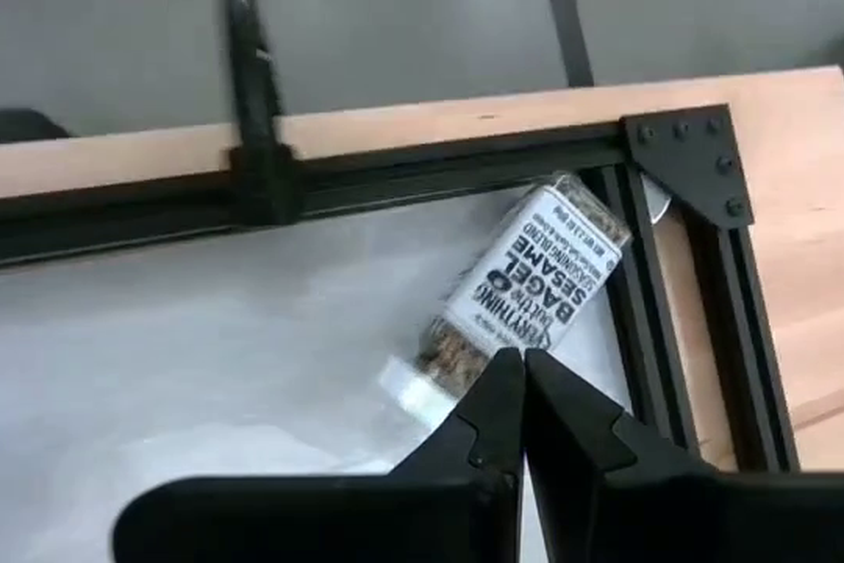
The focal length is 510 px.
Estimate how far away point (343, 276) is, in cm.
21.1
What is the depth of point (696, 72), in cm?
123.2
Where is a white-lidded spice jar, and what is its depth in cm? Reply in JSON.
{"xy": [519, 294], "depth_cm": 18.3}
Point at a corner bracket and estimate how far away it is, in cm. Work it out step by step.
Location: (686, 149)
Edges: (676, 111), (699, 215)
Apparent size = √((699 - 676)² + (215 - 111)²) = 107 px
Actual size ≈ 4.9 cm
Depth = focal length × actual size / apparent size = 510 × 4.9 / 107 = 23.4 cm
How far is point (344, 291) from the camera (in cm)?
21.0
